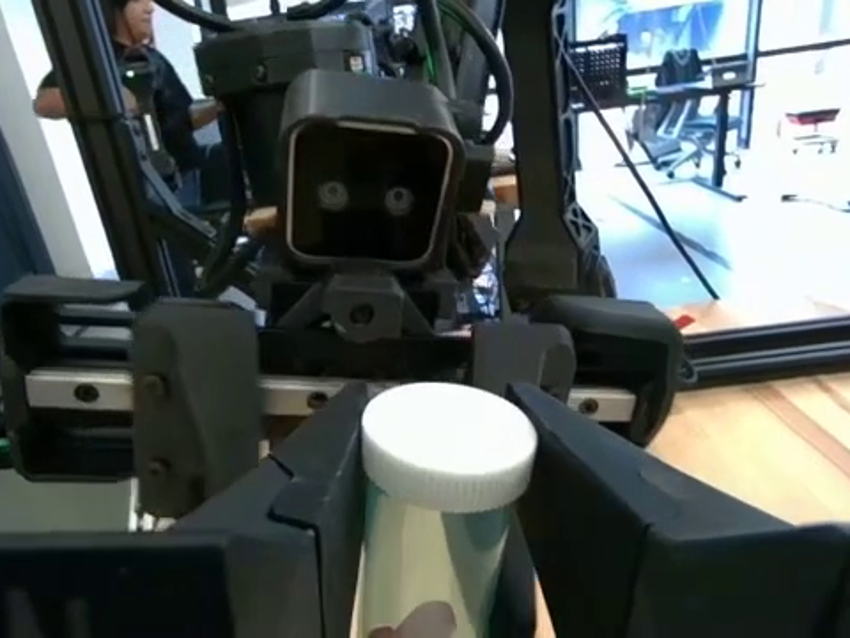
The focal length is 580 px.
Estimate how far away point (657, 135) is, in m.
4.384
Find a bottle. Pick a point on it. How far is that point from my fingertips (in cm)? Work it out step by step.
Where the fingertips would meet: pixel (452, 411), depth: about 10.9 cm
Bottle: pixel (448, 440), depth: about 8.3 cm
Ahead = object depth - fingertip depth = 8.3 - 10.9 = -2.6 cm
Right of the fingertips: about -0.3 cm
Down from the fingertips: about 0.0 cm
Straight-line distance = sqrt(ahead^2 + right^2 + down^2) = sqrt((-2.6)^2 + (-0.3)^2 + 0.0^2) = 2.6 cm
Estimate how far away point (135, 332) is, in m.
0.130
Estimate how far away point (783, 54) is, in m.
4.061
